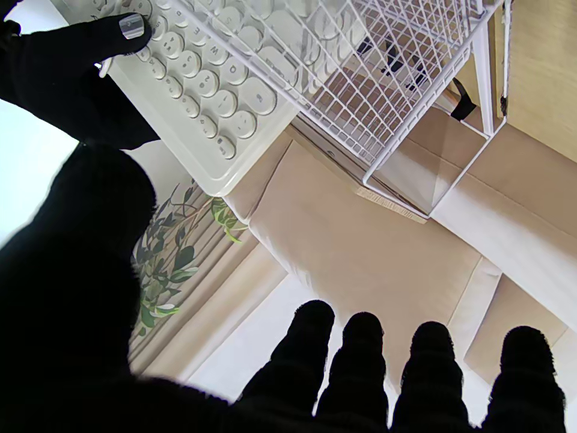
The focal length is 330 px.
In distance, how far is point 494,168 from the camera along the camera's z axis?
0.39 metres

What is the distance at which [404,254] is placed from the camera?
46.4 cm

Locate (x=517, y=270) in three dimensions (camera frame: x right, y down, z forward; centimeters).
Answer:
(28.8, 6.9, 38.6)

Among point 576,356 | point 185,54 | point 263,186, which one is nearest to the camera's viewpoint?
point 185,54

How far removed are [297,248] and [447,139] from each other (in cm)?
27.6

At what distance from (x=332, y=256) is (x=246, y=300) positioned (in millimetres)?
194

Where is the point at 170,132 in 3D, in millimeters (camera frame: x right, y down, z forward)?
(-78, -57, 230)

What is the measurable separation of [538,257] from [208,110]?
409 millimetres

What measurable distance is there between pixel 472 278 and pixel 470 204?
0.10 metres

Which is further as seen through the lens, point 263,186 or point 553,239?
point 263,186

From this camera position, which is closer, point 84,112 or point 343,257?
point 84,112

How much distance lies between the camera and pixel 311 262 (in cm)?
52.2

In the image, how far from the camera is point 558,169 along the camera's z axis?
35.8 centimetres

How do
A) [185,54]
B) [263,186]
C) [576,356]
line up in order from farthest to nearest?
1. [263,186]
2. [576,356]
3. [185,54]

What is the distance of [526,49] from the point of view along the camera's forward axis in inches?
9.33

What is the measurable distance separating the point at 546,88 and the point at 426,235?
0.787 ft

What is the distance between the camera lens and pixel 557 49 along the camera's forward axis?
213mm

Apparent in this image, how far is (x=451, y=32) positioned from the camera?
0.805ft

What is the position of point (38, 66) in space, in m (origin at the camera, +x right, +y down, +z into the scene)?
(-0.150, -0.090, 0.212)

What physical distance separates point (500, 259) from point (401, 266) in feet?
0.42

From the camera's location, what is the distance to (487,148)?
39.9cm

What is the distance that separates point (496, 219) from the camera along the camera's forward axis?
0.40m
